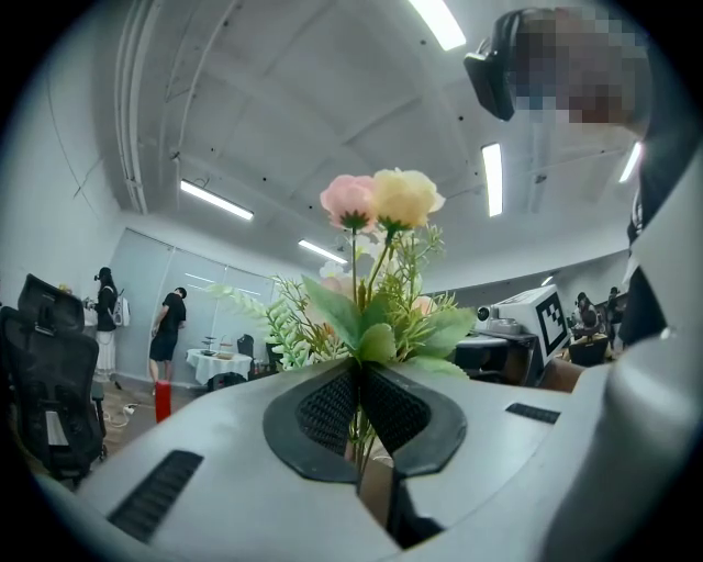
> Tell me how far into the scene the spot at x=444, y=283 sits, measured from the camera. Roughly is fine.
337 centimetres.
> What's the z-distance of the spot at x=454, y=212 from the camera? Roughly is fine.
318 centimetres.
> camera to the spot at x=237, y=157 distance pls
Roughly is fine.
206 centimetres.
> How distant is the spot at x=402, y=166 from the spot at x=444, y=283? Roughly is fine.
250 centimetres.
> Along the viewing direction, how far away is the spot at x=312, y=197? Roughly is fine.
305 centimetres.
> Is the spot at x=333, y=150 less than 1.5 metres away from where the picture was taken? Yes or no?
No.
